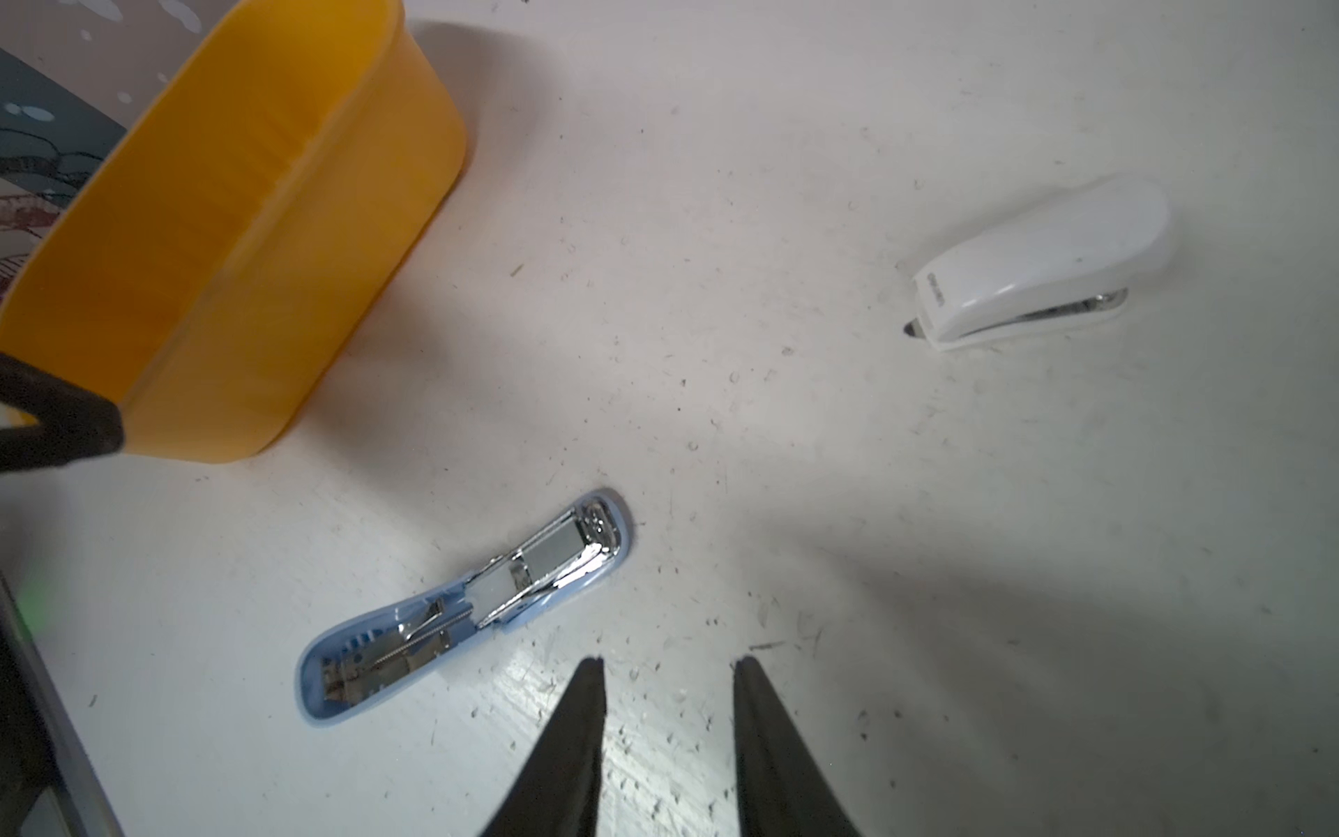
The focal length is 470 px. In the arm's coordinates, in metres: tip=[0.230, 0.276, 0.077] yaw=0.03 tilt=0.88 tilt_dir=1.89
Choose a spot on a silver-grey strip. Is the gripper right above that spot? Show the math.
Silver-grey strip: pixel (556, 556)
Where the gripper would land: (728, 649)
Gap right in the picture: about -0.059 m
Gap up in the picture: about 0.028 m
Picture right, in the arm's axes = (cos(yaw), sin(yaw)) = (cos(0.03), sin(0.03)) = (1.000, 0.030)
Picture up, in the arm's axes = (-sin(yaw), cos(yaw)) = (-0.030, 1.000)
Move = gap right * picture right + gap up * picture up = -0.059 * (1.000, 0.030) + 0.028 * (-0.030, 1.000) = (-0.060, 0.026) m
New position = tip + move = (0.230, 0.276) + (-0.060, 0.026) = (0.170, 0.302) m
Length of the move = sqrt((-0.060)^2 + 0.026^2) = 0.065 m
Lined up (within 0.02 m)? 0.065 >= 0.02, so no
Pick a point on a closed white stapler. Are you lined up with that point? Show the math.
Closed white stapler: pixel (1042, 268)
Where the gripper would land: (728, 649)
Gap right in the picture: about 0.099 m
Gap up in the picture: about 0.092 m
Picture right, in the arm's axes = (cos(yaw), sin(yaw)) = (cos(0.03), sin(0.03)) = (1.000, 0.030)
Picture up, in the arm's axes = (-sin(yaw), cos(yaw)) = (-0.030, 1.000)
Move = gap right * picture right + gap up * picture up = 0.099 * (1.000, 0.030) + 0.092 * (-0.030, 1.000) = (0.096, 0.095) m
New position = tip + move = (0.230, 0.276) + (0.096, 0.095) = (0.326, 0.371) m
Length of the move = sqrt(0.096^2 + 0.095^2) = 0.135 m
Lined up (within 0.02 m)? 0.135 >= 0.02, so no
